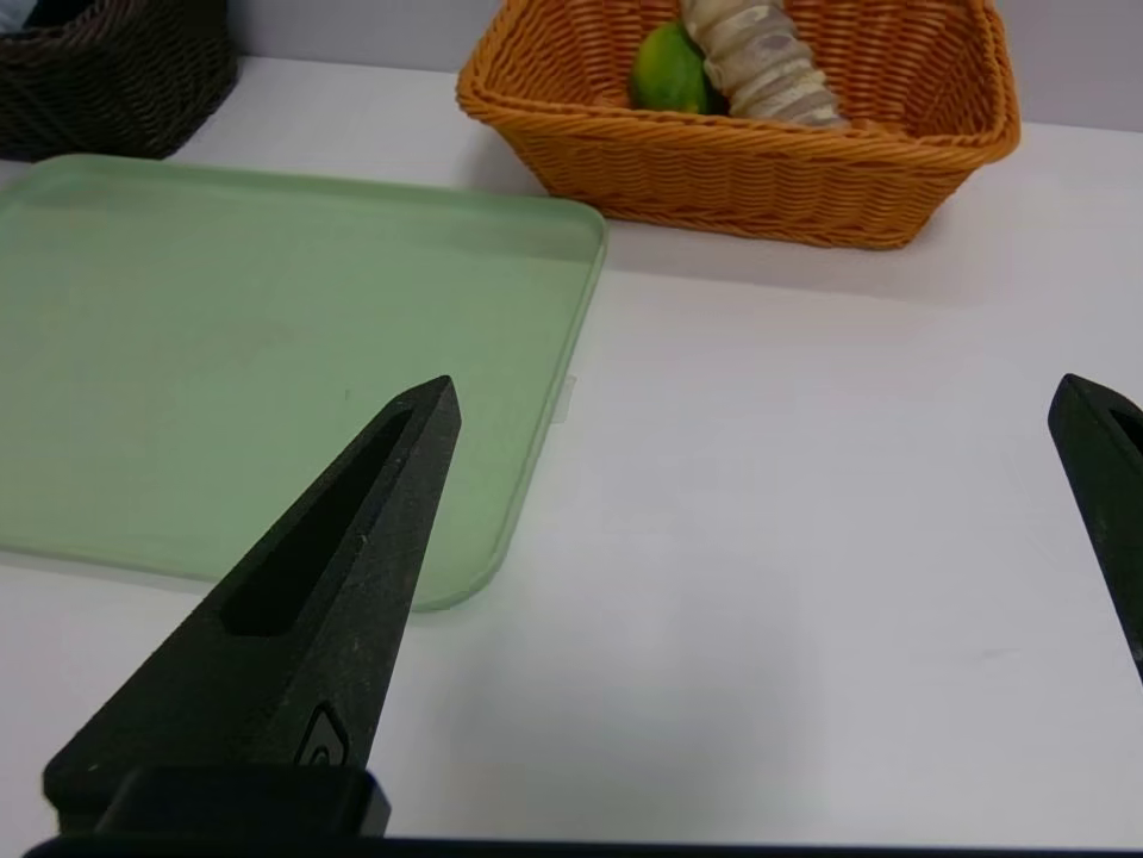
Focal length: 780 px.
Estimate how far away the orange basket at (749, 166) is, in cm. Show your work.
True span ≈ 26.7 cm
Edges: (485, 125), (1019, 125)
Span in pixels = 1019 − 485 = 534 px
Depth = focal length × true span ÷ span in pixels = 780 × 26.7 ÷ 534 = 39.0 cm
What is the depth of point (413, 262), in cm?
44.7
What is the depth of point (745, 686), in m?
0.297
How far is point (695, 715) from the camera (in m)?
0.291
